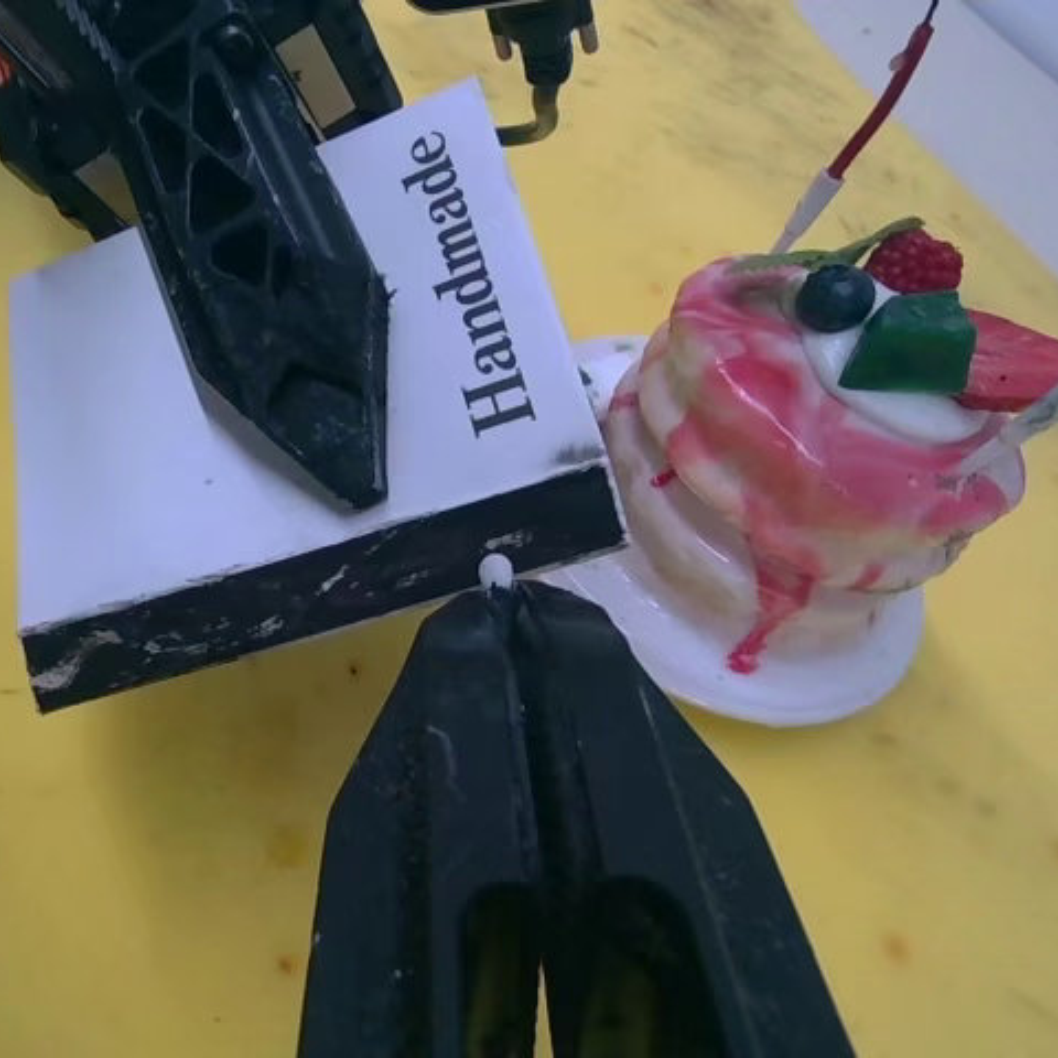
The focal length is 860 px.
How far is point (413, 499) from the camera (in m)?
0.112
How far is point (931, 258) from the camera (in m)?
0.171
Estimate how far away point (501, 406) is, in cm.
11.2
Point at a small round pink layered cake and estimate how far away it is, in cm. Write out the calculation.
Location: (792, 501)
Edges: (631, 371), (920, 581)
Size in the image = sqrt((920 - 631)^2 + (581 - 371)^2) = 357 px
Physical size ≈ 7.5 cm
Depth = focal length * physical size / size in the image = 860 * 7.5 / 357 = 18.1 cm
